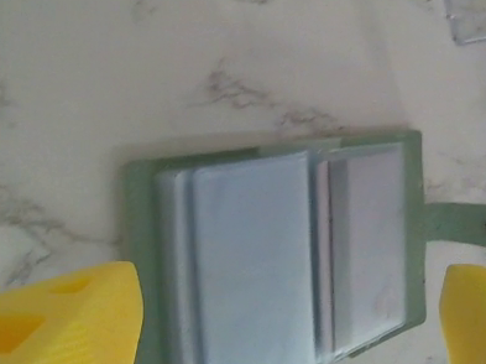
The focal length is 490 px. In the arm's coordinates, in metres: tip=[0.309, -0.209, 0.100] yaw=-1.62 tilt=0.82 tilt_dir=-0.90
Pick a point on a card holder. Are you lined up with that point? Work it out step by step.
Card holder: pixel (276, 276)
Going straight down, the gripper lands at: (130, 222)
Gap right in the picture ≈ 0.052 m
Gap up in the picture ≈ -0.024 m
Picture right, in the arm's axes = (cos(yaw), sin(yaw)) = (cos(-1.62), sin(-1.62)) = (-0.049, -0.999)
Picture up, in the arm's axes = (-sin(yaw), cos(yaw)) = (0.999, -0.049)
Move = gap right × picture right + gap up × picture up = 0.052 × (-0.049, -0.999) + (-0.024) × (0.999, -0.049) = (-0.027, -0.051) m
Target = tip + move = (0.309, -0.209) + (-0.027, -0.051) = (0.282, -0.260) m
Distance to move = √((-0.027)² + (-0.051)²) = 0.058 m
Lined up (within 0.02 m)? 0.058 ≥ 0.02, so no
